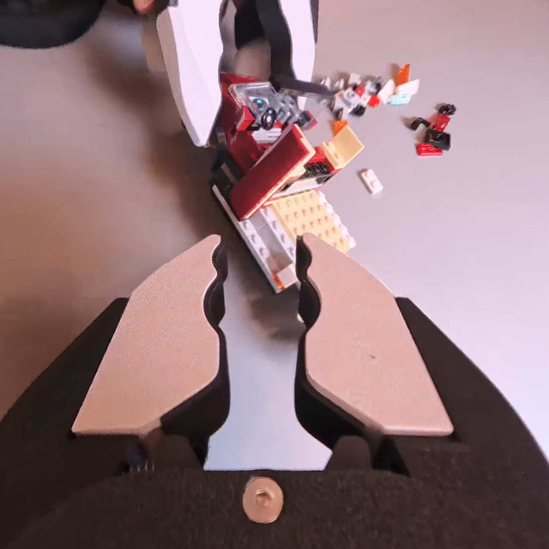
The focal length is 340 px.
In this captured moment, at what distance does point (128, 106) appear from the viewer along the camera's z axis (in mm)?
236

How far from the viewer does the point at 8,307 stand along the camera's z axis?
0.668 ft

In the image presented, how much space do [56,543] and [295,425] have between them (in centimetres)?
17.1

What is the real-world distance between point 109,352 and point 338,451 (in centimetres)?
5.3

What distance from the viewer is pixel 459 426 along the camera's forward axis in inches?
2.59

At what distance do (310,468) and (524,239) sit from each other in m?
0.20

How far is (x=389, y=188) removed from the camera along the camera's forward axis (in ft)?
0.78

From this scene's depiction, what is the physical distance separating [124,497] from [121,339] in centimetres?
3.8

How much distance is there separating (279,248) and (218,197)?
0.04 metres

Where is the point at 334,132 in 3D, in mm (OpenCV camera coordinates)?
(42, -102, 241)

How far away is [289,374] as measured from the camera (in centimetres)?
20.8

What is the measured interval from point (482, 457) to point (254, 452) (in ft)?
0.53

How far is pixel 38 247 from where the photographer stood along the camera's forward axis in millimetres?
212

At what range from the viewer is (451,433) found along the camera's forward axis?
0.07m

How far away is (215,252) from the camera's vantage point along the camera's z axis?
113 mm

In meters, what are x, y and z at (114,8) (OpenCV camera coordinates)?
(-0.124, -0.207, 0.253)

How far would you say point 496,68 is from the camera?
26.3 centimetres

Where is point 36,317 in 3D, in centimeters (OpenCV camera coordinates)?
(-14.4, 2.5, 20.4)
